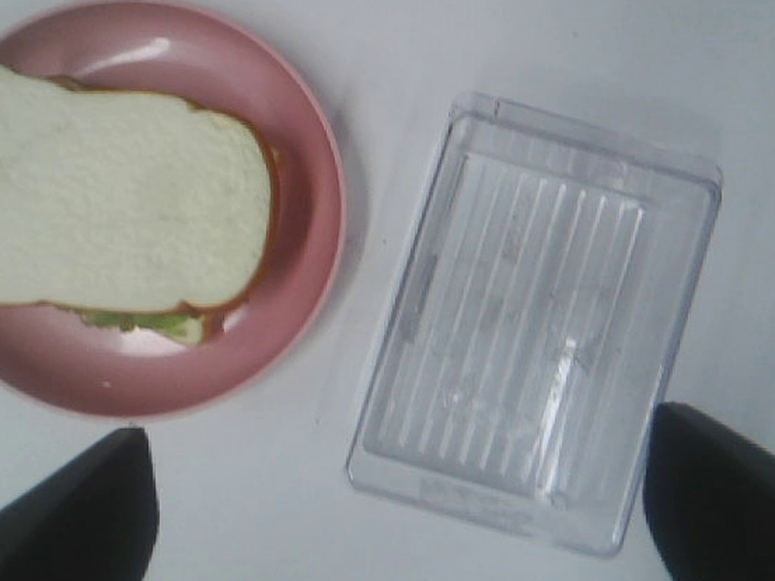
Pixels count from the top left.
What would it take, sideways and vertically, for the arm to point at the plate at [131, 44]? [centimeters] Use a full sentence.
Depth aside, aligning with the plate at [131, 44] needs a move of 12.3 cm to the left and 5.9 cm up.

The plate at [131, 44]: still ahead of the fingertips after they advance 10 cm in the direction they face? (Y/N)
Y

